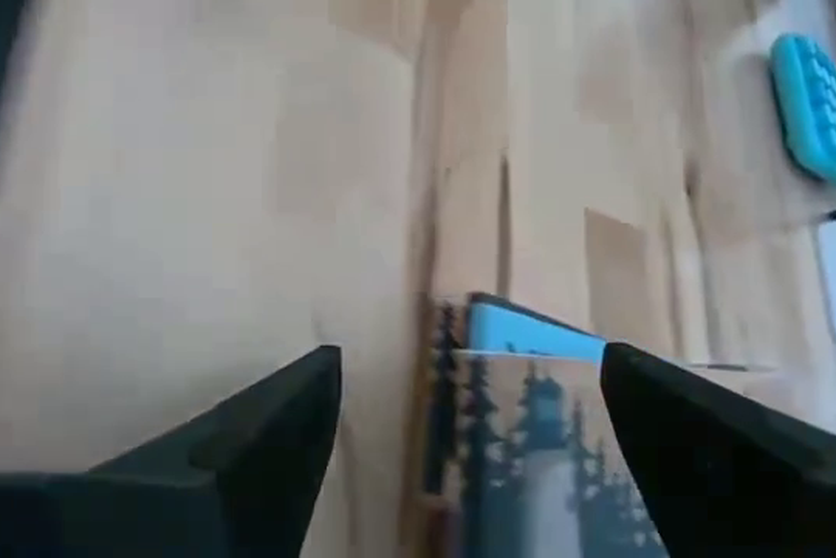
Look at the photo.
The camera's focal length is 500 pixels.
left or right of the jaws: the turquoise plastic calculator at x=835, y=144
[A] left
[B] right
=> [B] right
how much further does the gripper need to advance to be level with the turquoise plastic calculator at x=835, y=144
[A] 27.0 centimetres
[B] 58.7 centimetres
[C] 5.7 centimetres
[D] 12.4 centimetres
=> [A] 27.0 centimetres
